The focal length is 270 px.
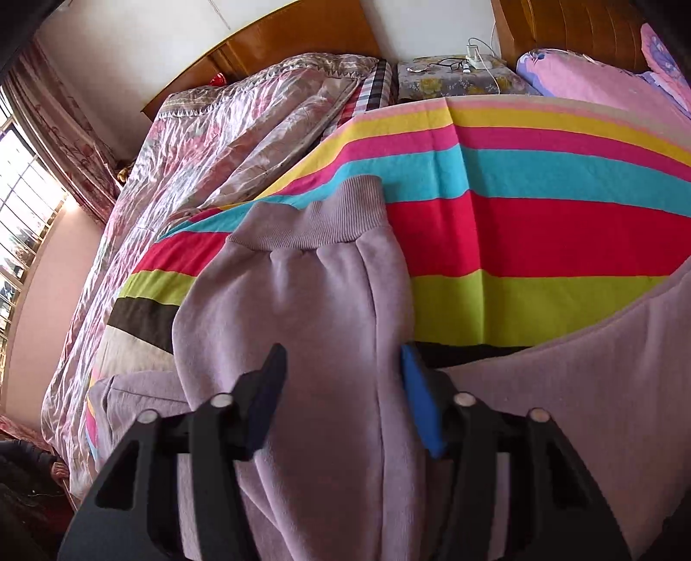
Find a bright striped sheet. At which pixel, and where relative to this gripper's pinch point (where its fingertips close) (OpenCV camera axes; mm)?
(539,233), offset (127, -67, 6)

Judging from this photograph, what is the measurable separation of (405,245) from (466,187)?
2.65 inches

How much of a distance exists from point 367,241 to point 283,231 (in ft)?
0.236

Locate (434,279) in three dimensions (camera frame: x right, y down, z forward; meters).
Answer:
(0.053, -0.002, 0.149)

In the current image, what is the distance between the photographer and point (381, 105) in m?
0.701

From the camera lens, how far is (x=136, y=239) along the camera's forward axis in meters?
0.756

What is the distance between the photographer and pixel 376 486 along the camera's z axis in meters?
0.086

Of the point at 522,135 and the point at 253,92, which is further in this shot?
the point at 253,92

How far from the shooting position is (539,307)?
118mm

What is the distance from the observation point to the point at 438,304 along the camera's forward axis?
5.53 inches

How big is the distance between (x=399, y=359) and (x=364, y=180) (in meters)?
0.139

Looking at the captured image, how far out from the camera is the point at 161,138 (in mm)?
998

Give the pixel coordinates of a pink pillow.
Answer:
(595, 82)

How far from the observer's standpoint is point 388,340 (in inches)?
4.78

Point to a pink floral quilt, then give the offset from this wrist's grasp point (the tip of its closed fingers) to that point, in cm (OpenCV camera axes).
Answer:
[207,143], offset (-61.0, -66.3, 82.5)

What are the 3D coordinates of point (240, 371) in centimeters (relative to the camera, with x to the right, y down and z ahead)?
(-5.3, 4.5, 12.4)

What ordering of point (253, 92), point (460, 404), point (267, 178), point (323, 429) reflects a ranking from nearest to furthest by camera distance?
point (460, 404)
point (323, 429)
point (267, 178)
point (253, 92)

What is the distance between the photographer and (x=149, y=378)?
154 millimetres

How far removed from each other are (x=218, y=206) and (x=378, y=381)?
56.3 centimetres

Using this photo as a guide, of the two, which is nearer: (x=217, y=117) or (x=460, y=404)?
(x=460, y=404)
